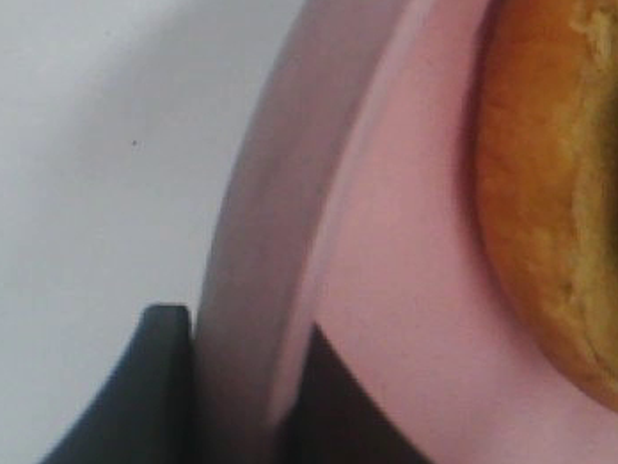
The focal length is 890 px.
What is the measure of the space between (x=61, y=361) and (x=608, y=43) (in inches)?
8.00

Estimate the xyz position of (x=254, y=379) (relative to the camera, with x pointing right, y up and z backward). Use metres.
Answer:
(-0.005, -0.015, -0.090)

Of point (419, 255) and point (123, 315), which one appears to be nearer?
point (419, 255)

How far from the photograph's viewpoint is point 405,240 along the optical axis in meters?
0.142

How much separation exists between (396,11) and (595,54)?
51 mm

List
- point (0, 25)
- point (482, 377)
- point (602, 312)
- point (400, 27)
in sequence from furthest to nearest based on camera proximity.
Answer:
1. point (0, 25)
2. point (482, 377)
3. point (602, 312)
4. point (400, 27)

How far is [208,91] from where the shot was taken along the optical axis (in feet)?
0.966

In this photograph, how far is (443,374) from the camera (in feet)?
0.504

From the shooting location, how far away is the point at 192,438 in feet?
0.328

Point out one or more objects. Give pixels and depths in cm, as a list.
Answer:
- round pink plate [261,276]: 9.1 cm
- glossy golden-bun burger [590,132]: 12.8 cm

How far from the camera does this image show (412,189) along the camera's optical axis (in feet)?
0.462

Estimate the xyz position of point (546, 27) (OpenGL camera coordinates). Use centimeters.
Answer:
(3.4, 3.0, -13.1)

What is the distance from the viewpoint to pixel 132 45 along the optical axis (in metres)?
0.272

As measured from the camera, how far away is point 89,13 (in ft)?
0.856

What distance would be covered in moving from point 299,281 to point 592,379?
0.077m

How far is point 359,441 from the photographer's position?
0.284 feet

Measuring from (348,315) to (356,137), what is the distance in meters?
0.056

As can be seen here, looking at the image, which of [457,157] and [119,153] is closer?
[457,157]
